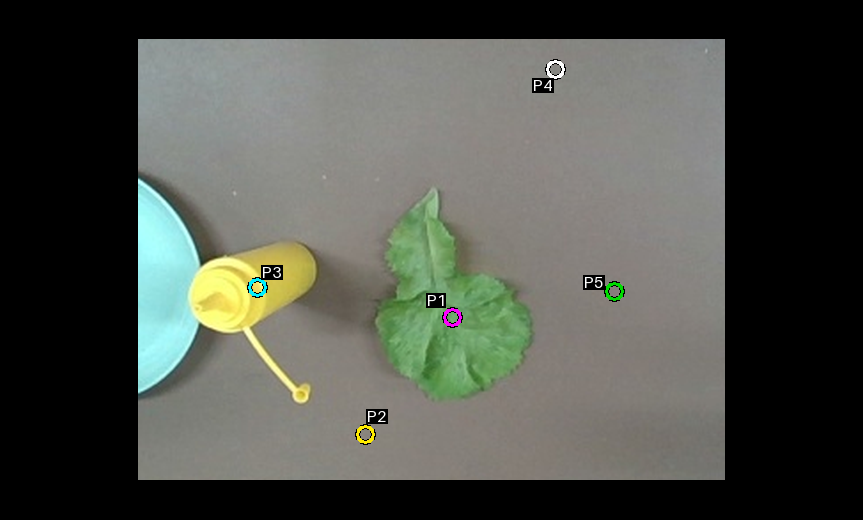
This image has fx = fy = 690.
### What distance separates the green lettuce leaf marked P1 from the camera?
55.7 centimeters

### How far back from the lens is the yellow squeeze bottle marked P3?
43.6 centimeters

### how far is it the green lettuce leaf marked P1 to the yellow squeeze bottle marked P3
17.7 centimeters

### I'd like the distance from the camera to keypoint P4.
53.5 centimeters

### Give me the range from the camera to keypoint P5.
55.3 centimeters

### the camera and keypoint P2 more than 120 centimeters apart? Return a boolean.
false

